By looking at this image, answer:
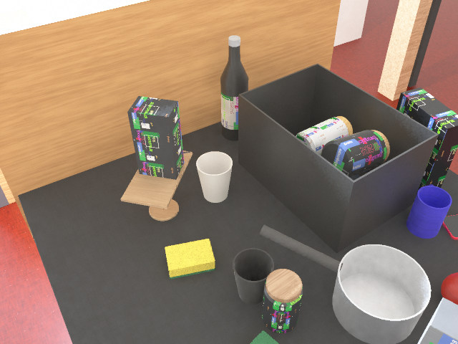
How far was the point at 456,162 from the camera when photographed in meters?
2.65

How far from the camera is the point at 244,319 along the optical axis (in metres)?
0.91

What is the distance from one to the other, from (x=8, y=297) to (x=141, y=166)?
1.37m

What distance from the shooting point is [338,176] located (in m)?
0.91

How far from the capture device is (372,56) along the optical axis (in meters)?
3.57

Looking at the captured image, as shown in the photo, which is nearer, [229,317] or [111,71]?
[229,317]

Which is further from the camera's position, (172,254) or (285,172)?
(285,172)

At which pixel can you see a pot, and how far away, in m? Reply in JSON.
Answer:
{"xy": [371, 289], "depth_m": 0.954}

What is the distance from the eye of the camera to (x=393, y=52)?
9.681 ft

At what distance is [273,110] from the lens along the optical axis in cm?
121.6

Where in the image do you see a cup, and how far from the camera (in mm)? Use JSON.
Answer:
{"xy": [217, 182], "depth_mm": 1088}

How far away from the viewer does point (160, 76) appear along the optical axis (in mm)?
1193

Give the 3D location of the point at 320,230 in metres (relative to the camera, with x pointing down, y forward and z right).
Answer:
(0.134, 1.047, 0.209)

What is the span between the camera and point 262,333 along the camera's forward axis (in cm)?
85.5

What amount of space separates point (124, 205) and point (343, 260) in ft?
1.81

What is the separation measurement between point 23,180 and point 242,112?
58.1 centimetres

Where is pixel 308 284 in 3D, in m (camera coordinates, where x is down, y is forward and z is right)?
(0.239, 0.968, 0.169)

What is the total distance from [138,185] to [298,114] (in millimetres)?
519

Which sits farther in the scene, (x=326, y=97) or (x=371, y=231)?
(x=326, y=97)
